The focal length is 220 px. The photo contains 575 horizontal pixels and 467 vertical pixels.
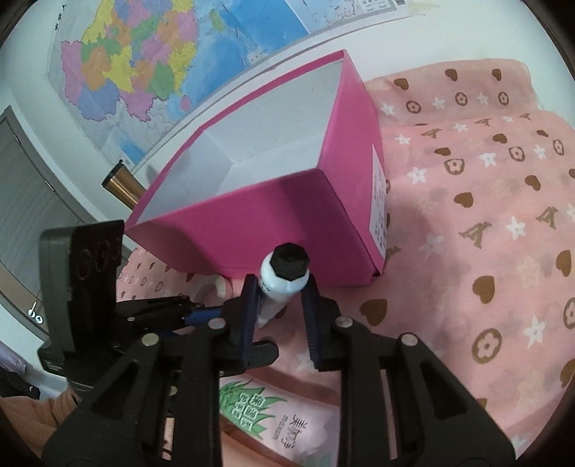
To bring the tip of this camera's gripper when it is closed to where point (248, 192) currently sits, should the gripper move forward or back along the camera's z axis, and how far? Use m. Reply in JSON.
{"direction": "back", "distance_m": 0.035}

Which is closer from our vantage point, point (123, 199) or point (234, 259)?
point (234, 259)

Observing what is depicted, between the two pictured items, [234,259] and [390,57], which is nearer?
[234,259]

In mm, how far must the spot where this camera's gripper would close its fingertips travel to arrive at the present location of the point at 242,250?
39

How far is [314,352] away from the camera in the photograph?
70mm

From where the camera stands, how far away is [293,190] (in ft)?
0.279

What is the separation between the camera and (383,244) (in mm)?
140

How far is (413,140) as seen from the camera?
203 mm

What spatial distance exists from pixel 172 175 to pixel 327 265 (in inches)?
11.55

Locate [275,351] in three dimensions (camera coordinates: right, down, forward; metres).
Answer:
(-0.002, 0.077, 0.119)

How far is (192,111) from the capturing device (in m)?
0.380

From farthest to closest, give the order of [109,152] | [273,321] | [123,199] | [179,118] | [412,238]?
[109,152] → [123,199] → [179,118] → [273,321] → [412,238]

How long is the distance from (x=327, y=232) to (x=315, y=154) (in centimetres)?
20.4

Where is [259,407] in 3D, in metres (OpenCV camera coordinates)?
(-0.012, 0.110, 0.100)

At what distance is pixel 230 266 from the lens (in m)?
0.191

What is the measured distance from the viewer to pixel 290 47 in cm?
24.2

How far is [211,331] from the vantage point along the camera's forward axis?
0.239 feet

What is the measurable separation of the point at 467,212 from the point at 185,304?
0.243 metres

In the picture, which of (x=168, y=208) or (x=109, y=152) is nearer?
(x=168, y=208)

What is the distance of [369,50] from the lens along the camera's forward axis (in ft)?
0.691

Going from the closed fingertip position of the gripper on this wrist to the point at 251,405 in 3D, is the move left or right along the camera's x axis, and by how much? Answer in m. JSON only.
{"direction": "left", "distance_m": 0.018}

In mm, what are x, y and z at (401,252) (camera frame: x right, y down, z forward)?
(88, 19, 141)

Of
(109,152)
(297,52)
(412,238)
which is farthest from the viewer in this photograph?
(109,152)

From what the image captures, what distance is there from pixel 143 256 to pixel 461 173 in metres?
0.560

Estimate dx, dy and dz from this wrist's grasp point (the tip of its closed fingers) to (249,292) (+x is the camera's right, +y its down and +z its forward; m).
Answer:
(-0.015, -0.005, -0.030)

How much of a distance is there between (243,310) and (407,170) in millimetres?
187

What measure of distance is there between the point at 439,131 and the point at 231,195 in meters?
0.247
